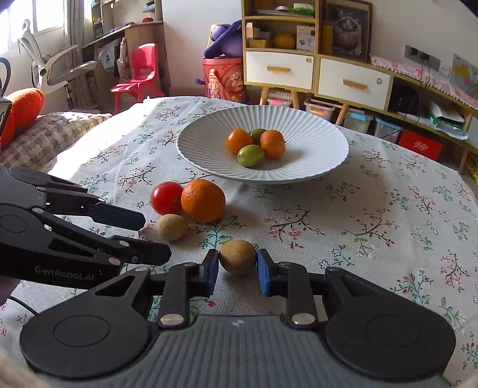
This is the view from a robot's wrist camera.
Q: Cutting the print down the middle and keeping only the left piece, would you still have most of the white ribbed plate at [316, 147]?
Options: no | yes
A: no
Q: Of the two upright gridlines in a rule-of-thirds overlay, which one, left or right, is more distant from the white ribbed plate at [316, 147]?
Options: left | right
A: left
